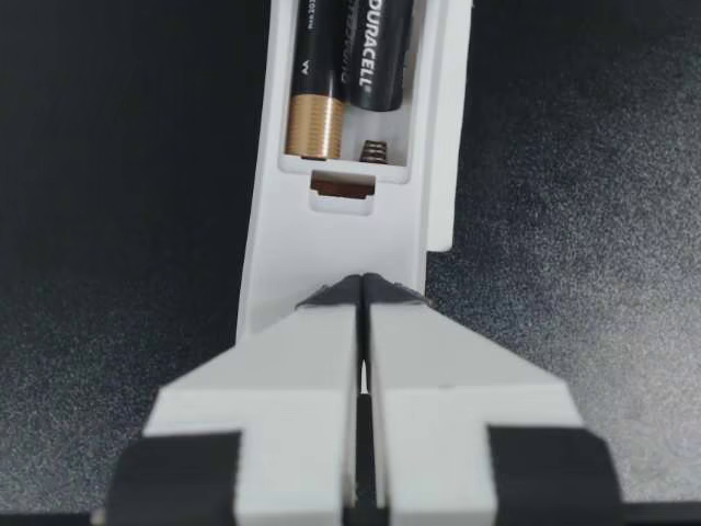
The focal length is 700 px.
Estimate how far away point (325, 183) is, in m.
0.166
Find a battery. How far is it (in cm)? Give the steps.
Position in the image: (383, 21)
Endpoints: (353, 50), (405, 57)
Span in pixels = sqrt((405 - 353)^2 + (57 - 50)^2) = 52 px
Actual span ≈ 1.2 cm
Distance from the camera = focal length * actual span / span in pixels = 700 * 1.2 / 52 = 16.2 cm
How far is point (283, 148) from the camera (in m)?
0.164
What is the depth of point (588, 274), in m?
0.191
